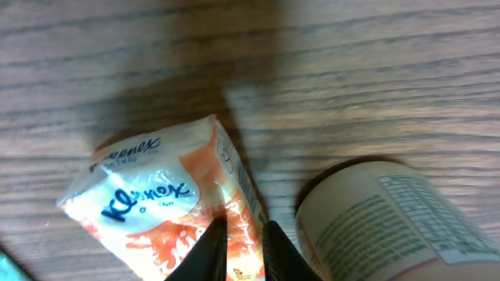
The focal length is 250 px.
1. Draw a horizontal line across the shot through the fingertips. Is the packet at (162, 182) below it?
No
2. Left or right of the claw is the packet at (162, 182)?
Left
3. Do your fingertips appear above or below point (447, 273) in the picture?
Above
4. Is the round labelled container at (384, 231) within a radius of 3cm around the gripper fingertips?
No
